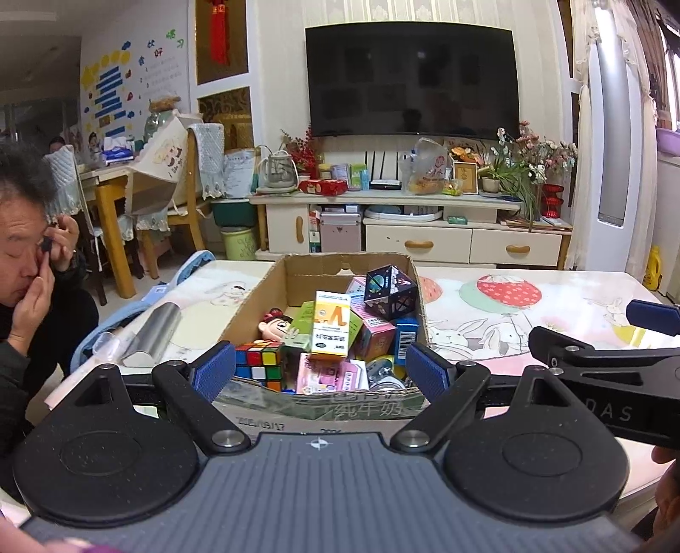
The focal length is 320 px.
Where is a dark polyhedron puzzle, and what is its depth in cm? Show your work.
Pixel: (389, 292)
Edges: (388, 320), (394, 265)
Apparent size = √((394 − 388)² + (320 − 265)²) = 55 px
Physical size ≈ 6.4 cm
Depth = focal length × physical size ÷ apparent size = 320 × 6.4 ÷ 55 = 37.2 cm
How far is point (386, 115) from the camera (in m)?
1.492
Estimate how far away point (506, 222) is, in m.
1.365
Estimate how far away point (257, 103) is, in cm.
163.3
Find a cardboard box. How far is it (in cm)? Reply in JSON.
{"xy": [272, 294], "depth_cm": 45.1}
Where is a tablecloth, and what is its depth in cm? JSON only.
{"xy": [510, 315], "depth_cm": 46.5}
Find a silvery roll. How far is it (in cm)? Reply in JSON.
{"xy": [155, 330], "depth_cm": 42.1}
